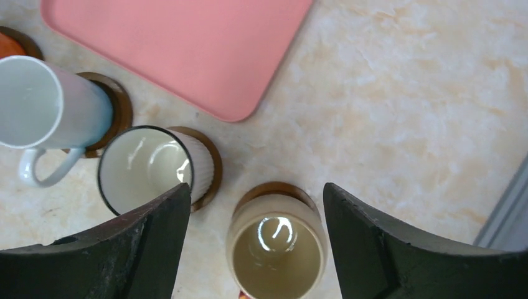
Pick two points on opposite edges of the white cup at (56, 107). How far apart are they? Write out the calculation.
True size ≈ 12.2 cm
Edges: (56, 66), (56, 182)
Apparent size = 182 - 66 = 116 px
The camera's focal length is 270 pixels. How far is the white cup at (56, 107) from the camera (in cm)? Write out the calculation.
Distance = focal length * true size / apparent size = 270 * 12.2 / 116 = 28.4 cm
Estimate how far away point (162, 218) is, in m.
0.105
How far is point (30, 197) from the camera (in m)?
0.350
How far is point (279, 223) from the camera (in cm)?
32.4
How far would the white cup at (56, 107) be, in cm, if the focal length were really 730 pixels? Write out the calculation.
Distance = focal length * true size / apparent size = 730 * 12.2 / 116 = 76.8 cm
